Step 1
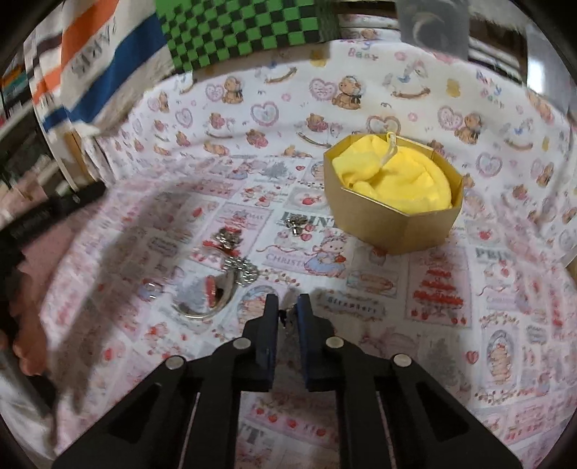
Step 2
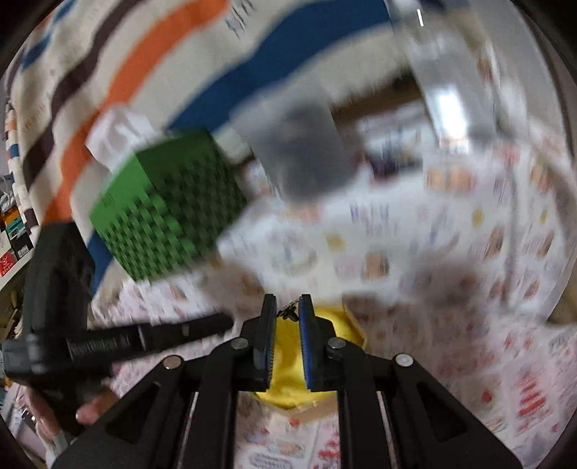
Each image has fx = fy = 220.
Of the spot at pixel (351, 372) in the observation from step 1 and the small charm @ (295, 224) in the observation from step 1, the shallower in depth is the spot at pixel (351, 372) in the observation from step 1.
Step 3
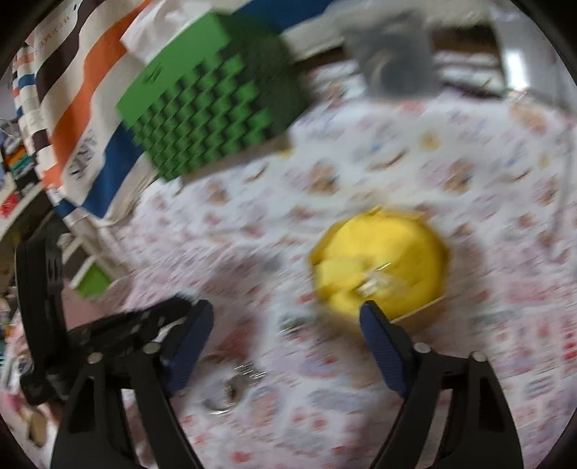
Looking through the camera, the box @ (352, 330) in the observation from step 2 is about 190 millimetres away.
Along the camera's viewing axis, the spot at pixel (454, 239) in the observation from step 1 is 149 millimetres out.
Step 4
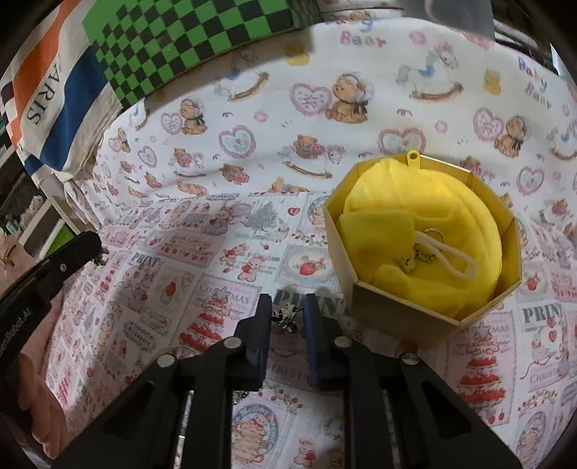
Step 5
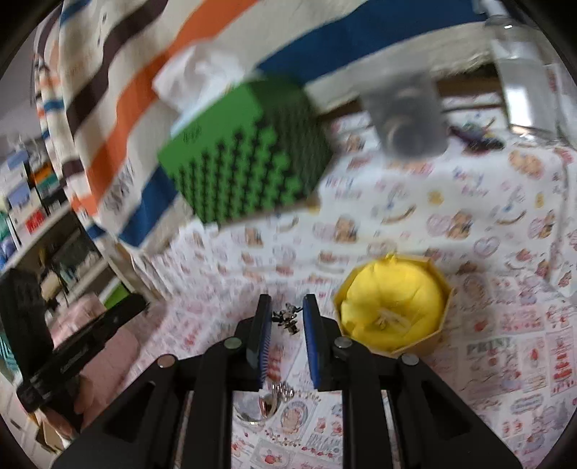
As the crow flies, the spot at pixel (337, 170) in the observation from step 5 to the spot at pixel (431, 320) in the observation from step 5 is 188 millimetres.
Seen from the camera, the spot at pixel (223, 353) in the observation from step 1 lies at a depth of 71 millimetres.
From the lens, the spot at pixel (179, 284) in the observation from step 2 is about 276 millimetres away.
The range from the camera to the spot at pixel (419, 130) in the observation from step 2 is 198 millimetres.
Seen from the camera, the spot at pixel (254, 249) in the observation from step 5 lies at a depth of 325 millimetres.
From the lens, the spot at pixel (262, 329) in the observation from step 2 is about 89 millimetres away.
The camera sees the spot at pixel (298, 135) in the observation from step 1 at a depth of 236 millimetres.
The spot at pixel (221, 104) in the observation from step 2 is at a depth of 228 millimetres.
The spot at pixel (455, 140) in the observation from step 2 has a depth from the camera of 158 millimetres.
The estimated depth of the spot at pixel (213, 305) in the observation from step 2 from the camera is 280 millimetres.
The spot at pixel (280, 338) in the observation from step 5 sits 262 millimetres from the camera.
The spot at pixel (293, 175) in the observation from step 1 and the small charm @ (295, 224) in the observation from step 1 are 74 millimetres apart.
